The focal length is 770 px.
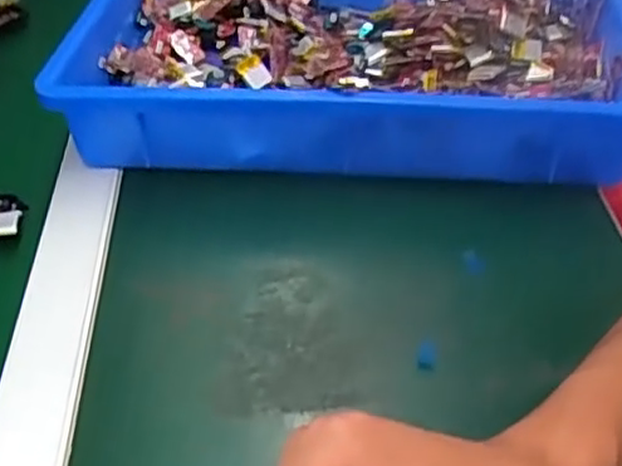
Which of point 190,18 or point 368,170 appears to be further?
point 190,18

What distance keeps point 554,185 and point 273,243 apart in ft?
0.57

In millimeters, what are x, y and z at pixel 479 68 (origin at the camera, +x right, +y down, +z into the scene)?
(116, -113, 543)

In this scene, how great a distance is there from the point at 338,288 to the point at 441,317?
2.27 inches

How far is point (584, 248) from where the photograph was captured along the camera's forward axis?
436 millimetres

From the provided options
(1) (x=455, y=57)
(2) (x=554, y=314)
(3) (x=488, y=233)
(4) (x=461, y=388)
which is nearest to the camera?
(4) (x=461, y=388)

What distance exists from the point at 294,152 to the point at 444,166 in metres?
0.09

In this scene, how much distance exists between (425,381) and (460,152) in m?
0.15

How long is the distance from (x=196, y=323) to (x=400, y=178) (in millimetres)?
164

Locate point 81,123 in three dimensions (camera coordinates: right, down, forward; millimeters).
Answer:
(-139, -65, 468)

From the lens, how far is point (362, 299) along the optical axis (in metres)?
0.41

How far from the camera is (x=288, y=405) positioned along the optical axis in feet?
1.18

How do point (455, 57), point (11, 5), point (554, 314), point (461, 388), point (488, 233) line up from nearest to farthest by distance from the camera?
point (461, 388) → point (554, 314) → point (488, 233) → point (455, 57) → point (11, 5)

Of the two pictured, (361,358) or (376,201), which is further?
(376,201)

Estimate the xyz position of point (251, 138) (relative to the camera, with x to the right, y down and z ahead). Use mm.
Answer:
(-36, -56, 466)

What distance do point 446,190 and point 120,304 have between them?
21.1 centimetres

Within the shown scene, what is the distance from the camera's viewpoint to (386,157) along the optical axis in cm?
46.9

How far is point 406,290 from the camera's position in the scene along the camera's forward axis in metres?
0.42

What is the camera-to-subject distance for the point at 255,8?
0.61 m

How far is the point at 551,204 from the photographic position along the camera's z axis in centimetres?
47.1

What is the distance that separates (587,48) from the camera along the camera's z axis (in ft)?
1.84

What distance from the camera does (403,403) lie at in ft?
1.18

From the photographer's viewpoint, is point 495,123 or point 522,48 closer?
point 495,123
